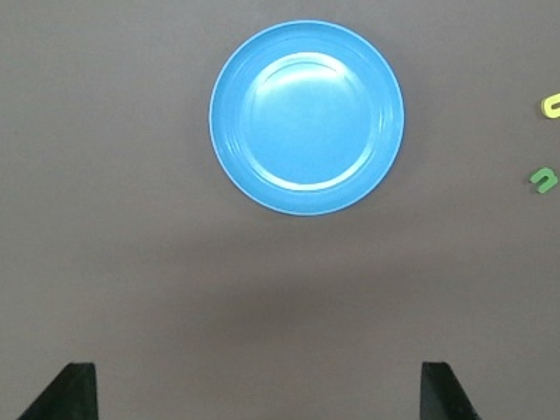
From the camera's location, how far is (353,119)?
56.8 cm

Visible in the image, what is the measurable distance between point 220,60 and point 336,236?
0.738 ft

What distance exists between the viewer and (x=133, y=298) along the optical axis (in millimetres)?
618

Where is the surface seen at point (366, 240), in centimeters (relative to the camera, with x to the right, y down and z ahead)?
(9.4, 3.2, 60.1)

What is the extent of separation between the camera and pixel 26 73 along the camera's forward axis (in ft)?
1.876

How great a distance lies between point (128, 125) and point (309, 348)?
0.314 m

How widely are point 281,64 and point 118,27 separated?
0.571 ft

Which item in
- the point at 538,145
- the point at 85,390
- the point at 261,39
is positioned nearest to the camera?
the point at 85,390

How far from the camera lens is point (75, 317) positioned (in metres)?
0.623

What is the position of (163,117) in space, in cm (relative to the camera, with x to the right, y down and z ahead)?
(-12.3, -9.9, 57.8)

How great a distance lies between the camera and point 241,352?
62.8 cm

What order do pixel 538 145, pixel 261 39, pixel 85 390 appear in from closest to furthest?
1. pixel 85 390
2. pixel 261 39
3. pixel 538 145

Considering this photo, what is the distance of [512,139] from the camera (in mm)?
578

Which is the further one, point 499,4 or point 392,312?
point 392,312

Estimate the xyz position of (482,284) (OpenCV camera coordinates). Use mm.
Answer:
(225, 82, 609)

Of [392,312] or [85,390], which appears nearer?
[85,390]

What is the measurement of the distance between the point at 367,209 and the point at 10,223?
1.270ft

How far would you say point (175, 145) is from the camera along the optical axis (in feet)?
1.917

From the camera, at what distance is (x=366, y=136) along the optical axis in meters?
0.570

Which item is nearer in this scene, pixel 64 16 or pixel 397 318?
pixel 64 16

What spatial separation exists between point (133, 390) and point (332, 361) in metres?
0.226

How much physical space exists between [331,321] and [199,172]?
8.62 inches

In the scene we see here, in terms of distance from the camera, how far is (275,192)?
577 millimetres
